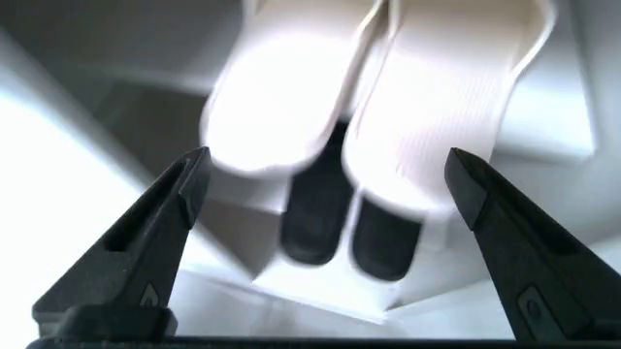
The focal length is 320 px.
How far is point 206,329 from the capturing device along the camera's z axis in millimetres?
685

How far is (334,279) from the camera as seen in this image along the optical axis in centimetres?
58.5

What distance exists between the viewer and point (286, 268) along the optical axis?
602 millimetres

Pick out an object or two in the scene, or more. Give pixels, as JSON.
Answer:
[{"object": "white slippers", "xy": [389, 97]}, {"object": "black slippers", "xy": [386, 240]}]
